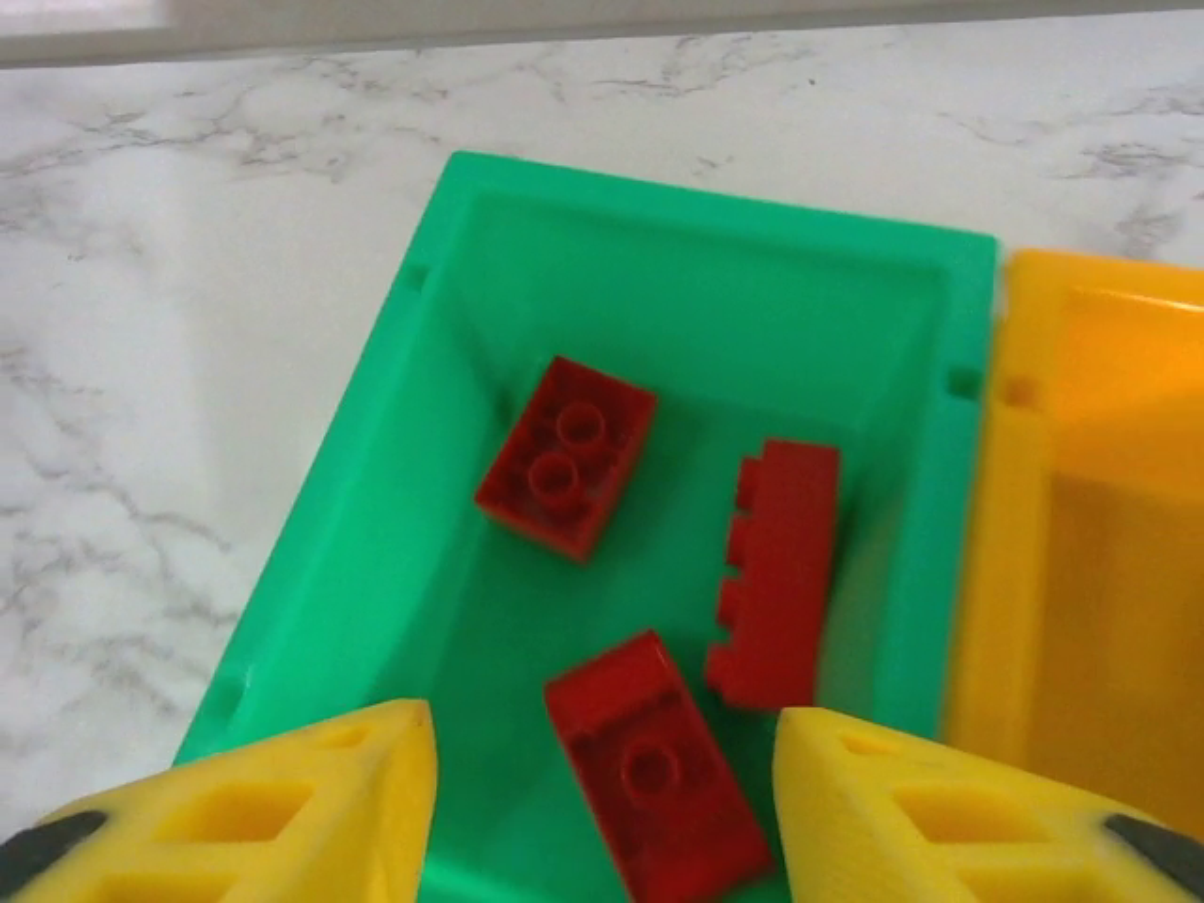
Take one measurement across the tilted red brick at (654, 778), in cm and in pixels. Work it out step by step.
Real size ≈ 3.2 cm
Edge pixels: (593, 809), (719, 746)
Size in pixels = √((719 − 593)² + (809 − 746)²) = 141 px
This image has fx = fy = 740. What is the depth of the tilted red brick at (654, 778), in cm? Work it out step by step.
Distance = focal length × real size / size in pixels = 740 × 3.2 / 141 = 16.8 cm
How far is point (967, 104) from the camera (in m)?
0.26
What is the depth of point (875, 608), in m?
0.13
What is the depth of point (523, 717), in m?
0.19
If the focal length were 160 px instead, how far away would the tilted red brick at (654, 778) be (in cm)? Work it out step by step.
Distance = focal length × real size / size in pixels = 160 × 3.2 / 141 = 3.6 cm
